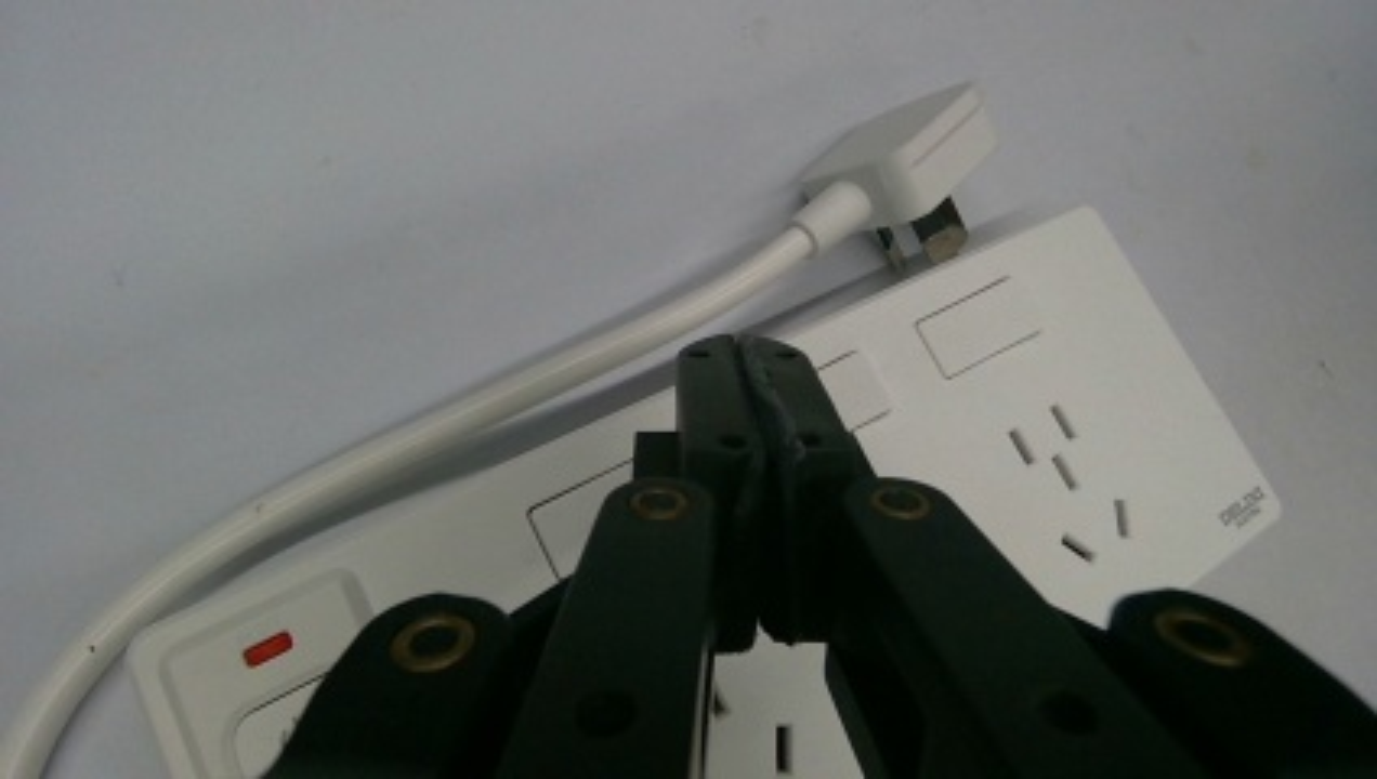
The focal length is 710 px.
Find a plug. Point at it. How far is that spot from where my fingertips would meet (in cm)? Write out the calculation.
Where the fingertips would meet: at (751, 402), depth ~ 11.2 cm
Plug: at (914, 150), depth ~ 14.9 cm
Forward = object depth - fingertip depth = 14.9 - 11.2 = 3.7 cm
Right of the fingertips ~ 3.8 cm
Down from the fingertips ~ -5.3 cm
Straight-line distance = sqrt(forward**2 + right**2 + down**2) = sqrt(3.7**2 + 3.8**2 + (-5.3)**2) = 7.5 cm
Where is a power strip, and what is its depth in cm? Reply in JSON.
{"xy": [1021, 394], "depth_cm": 14.9}
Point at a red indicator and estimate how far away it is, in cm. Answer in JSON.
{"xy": [274, 644], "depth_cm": 10.7}
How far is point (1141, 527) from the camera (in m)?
0.147
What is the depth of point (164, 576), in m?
0.125
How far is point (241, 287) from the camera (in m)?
0.144
